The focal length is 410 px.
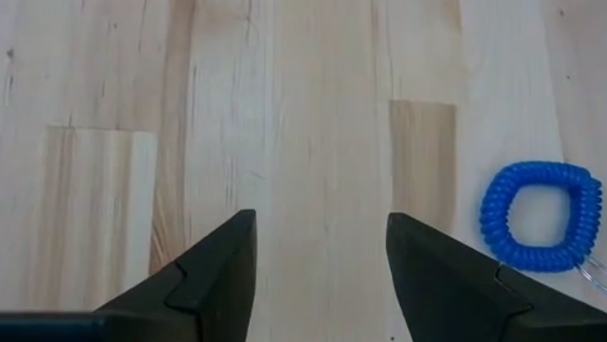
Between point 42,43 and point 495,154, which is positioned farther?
point 495,154

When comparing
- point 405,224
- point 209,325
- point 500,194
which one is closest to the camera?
point 209,325

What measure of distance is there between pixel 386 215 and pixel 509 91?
8.5 centimetres

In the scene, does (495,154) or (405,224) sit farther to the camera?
(495,154)

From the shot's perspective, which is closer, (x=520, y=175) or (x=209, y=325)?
(x=209, y=325)

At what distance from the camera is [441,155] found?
0.18 meters

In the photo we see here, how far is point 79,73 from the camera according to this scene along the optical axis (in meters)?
0.15

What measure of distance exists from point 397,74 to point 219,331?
14.1cm

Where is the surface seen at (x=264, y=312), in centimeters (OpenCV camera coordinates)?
(-1.4, 5.2, 14.9)

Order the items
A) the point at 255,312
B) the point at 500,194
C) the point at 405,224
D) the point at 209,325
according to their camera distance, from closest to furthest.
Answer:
the point at 209,325
the point at 405,224
the point at 255,312
the point at 500,194

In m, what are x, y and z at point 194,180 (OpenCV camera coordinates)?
(-0.042, 0.004, 0.153)

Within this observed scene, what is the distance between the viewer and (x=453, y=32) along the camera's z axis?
19.0cm

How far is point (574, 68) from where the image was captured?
0.20m

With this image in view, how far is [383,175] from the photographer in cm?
16.9

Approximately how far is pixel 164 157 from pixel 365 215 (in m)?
0.08

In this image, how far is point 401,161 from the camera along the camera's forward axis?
0.564 ft

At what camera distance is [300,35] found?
0.571 ft

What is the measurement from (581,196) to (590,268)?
31 mm

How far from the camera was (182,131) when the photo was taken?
0.16 meters

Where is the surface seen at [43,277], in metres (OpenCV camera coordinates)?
(-0.090, 0.037, 0.137)

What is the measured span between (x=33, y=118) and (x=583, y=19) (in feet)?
0.83

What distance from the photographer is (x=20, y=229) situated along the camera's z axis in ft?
0.45

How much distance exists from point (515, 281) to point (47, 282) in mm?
143
